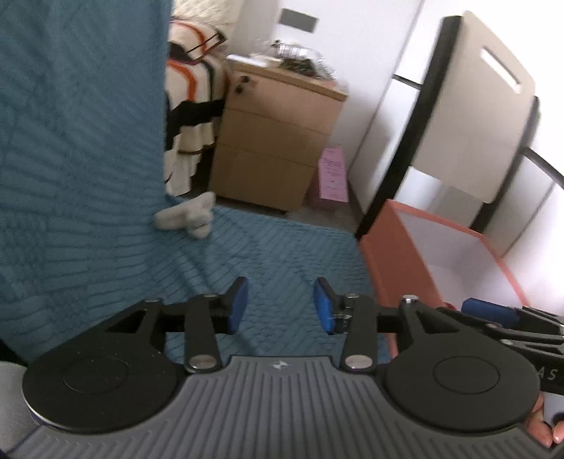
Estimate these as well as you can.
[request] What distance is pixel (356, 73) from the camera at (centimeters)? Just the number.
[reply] 115.5
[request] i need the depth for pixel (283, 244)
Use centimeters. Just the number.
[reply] 43.3
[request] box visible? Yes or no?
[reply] Yes
